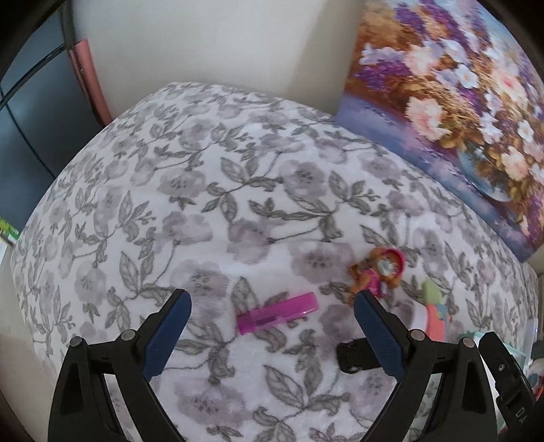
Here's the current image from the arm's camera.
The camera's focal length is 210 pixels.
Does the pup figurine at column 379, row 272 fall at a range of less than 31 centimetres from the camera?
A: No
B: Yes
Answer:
B
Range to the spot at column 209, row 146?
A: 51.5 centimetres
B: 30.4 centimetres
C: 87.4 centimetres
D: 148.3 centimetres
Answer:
B
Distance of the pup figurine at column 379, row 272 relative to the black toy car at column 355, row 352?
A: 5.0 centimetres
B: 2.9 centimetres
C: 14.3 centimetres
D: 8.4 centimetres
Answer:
D
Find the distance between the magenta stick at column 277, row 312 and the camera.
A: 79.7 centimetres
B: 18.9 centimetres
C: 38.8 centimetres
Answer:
B
